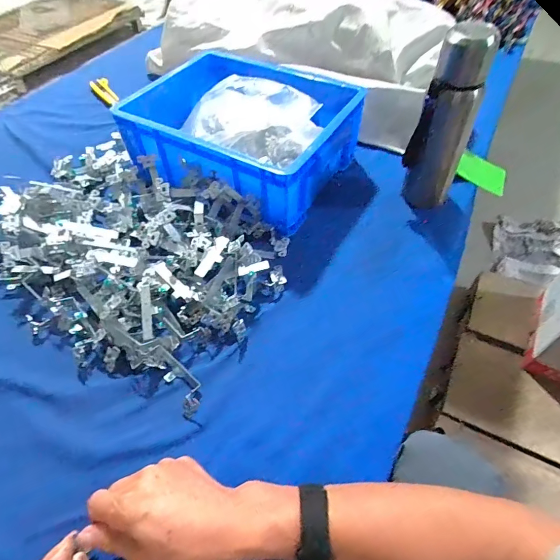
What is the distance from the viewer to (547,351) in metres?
1.104

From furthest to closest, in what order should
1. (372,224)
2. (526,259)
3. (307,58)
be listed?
(526,259) → (307,58) → (372,224)

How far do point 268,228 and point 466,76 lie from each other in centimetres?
32.3

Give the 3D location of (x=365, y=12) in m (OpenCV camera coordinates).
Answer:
(0.159, -0.495, 0.689)

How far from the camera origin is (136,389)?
45.3 cm

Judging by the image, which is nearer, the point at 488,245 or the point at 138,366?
the point at 138,366

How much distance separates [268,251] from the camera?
22.62 inches

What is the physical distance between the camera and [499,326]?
3.830 feet

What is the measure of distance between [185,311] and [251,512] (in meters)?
0.257

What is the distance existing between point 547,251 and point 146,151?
1578 millimetres

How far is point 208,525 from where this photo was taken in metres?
0.292

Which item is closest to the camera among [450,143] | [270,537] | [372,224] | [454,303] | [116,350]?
[270,537]

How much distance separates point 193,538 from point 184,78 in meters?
0.728

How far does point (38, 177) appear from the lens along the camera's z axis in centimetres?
74.4

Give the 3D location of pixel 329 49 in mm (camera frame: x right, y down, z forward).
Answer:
(96, -446, 719)

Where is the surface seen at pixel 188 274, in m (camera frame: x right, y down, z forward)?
(-0.124, -0.007, 0.504)

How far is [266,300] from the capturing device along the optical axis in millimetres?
523

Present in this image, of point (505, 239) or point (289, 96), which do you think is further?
point (505, 239)

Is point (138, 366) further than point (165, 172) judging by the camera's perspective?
No

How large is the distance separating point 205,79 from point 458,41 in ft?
1.506

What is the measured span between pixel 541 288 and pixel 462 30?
1.093 m

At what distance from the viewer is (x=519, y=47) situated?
0.978 metres

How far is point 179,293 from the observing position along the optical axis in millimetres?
490
